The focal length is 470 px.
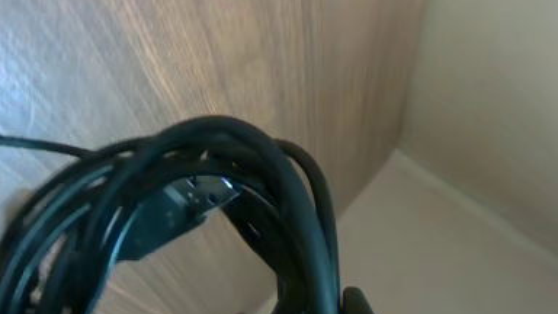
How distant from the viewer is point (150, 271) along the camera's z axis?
46.8 cm

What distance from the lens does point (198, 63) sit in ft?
1.145

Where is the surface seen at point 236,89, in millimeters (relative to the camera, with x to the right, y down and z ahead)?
(-35, -57, 404)

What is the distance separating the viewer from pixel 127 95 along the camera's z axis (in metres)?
0.314

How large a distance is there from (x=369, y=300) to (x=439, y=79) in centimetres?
40.8

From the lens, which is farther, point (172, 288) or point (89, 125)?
point (172, 288)

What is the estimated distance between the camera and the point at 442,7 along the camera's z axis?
1.991ft

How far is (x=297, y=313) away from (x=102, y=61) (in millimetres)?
245

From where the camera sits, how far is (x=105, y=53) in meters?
0.283

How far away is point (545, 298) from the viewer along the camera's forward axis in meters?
0.807

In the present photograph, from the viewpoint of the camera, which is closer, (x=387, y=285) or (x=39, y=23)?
(x=39, y=23)

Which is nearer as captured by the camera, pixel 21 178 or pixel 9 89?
pixel 9 89

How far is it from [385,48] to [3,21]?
0.469 m

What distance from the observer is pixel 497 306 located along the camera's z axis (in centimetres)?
81.1

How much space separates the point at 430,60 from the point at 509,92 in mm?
126

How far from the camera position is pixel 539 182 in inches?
28.43

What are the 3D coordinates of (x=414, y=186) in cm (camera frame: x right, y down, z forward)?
(27.4, 6.0, 92.6)
